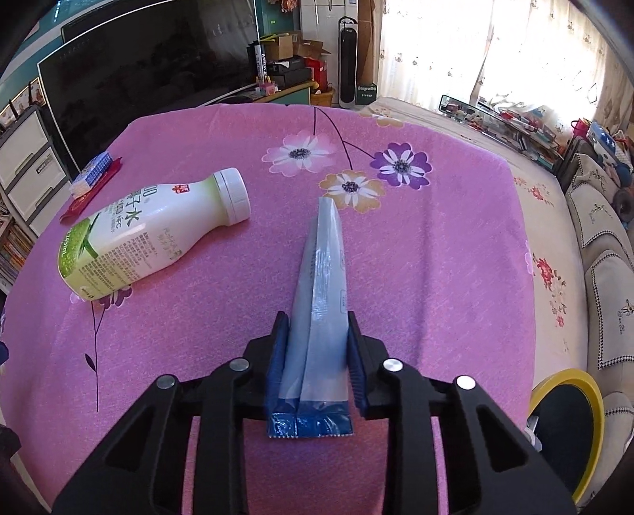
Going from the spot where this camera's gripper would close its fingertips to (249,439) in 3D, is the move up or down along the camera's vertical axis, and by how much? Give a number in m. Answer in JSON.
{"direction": "down", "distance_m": 0.055}

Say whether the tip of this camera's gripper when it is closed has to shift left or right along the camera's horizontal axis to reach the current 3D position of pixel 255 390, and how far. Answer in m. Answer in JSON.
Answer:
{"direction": "left", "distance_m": 0.020}

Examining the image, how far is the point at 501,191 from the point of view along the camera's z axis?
6.97 inches

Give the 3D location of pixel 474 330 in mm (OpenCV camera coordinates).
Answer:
(98, 44, 121)

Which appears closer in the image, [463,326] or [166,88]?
[463,326]

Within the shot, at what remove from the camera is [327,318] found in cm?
10.7

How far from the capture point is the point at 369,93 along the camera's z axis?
201.7cm

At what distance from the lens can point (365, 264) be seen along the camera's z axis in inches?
5.98

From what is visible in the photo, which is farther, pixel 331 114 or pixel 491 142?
pixel 491 142

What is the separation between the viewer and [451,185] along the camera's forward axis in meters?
0.190

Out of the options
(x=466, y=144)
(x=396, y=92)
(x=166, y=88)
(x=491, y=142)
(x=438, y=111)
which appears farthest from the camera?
(x=396, y=92)

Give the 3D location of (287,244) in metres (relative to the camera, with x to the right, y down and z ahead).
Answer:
(-0.018, -0.010, 0.163)

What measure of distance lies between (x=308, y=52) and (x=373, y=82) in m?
0.819

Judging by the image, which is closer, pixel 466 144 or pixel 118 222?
pixel 118 222

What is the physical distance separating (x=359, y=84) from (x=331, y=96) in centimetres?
39.4

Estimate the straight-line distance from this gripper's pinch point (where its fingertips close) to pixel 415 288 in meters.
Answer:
0.065

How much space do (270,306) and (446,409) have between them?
0.106 m

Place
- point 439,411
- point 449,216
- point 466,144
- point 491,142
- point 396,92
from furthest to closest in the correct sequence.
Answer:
point 396,92 → point 491,142 → point 466,144 → point 449,216 → point 439,411

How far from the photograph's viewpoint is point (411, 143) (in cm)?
21.2

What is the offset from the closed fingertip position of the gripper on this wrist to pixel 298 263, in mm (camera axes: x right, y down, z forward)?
(-11, -34, 25)

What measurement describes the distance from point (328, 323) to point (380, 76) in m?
2.751

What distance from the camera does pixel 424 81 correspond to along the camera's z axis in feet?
5.753

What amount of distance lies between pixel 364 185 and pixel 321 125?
95mm

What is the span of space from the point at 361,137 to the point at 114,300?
0.269 m

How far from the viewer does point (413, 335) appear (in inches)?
4.86

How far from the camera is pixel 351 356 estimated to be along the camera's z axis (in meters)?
0.093

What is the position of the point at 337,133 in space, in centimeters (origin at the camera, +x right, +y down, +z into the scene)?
(2.5, -13.1, 23.0)
